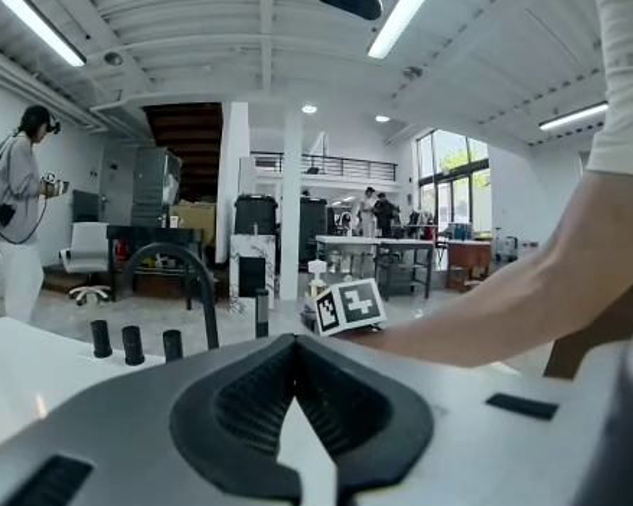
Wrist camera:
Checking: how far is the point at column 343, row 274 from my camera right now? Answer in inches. about 123.4 in
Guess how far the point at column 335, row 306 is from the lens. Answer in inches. about 12.5 in
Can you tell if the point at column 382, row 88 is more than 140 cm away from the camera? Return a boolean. true
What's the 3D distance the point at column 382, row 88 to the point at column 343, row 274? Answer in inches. about 107.2 in
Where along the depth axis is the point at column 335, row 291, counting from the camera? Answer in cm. about 32.5 cm
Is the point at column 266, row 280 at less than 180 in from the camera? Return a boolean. true
